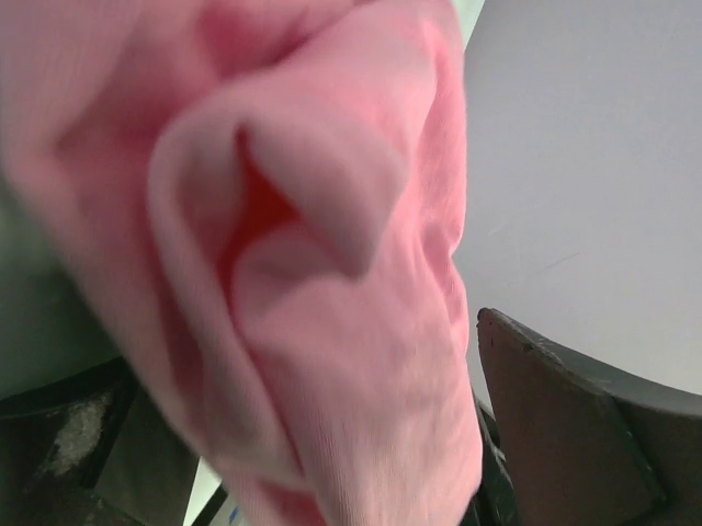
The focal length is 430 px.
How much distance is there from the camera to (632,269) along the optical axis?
2.324ft

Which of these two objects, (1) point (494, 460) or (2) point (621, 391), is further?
(1) point (494, 460)

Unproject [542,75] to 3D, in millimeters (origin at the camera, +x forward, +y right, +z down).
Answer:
(642, 284, -290)

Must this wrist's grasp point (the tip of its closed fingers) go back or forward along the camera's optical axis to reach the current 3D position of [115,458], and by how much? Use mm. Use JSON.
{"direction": "back", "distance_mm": 69}

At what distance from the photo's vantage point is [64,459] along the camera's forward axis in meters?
0.066

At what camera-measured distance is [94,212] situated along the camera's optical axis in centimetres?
7.3

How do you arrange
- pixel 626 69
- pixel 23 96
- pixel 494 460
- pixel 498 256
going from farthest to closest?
pixel 498 256 > pixel 626 69 > pixel 494 460 > pixel 23 96

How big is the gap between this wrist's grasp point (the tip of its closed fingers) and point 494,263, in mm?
671

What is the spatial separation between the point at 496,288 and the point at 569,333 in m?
0.156

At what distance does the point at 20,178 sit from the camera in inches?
2.56

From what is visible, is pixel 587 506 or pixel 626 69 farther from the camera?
pixel 626 69

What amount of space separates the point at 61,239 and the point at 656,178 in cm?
78.4

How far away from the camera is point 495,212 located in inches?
29.01

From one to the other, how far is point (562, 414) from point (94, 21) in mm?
109

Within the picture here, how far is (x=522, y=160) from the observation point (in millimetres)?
695

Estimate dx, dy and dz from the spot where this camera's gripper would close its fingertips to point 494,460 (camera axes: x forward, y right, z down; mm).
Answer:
(59, 70, 78)

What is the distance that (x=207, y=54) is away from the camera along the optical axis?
8.4cm

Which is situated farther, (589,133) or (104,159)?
(589,133)

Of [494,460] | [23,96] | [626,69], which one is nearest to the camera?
[23,96]

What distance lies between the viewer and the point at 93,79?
2.65 inches

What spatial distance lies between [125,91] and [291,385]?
60mm

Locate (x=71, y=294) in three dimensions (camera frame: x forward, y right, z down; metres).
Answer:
(0.086, -0.058, 0.006)

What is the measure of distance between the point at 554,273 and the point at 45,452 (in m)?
0.792

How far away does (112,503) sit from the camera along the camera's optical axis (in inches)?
3.14

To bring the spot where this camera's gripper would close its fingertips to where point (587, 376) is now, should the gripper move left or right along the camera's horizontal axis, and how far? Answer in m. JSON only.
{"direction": "right", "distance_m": 0.049}

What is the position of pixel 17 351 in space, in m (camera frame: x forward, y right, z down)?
(0.080, -0.064, 0.016)
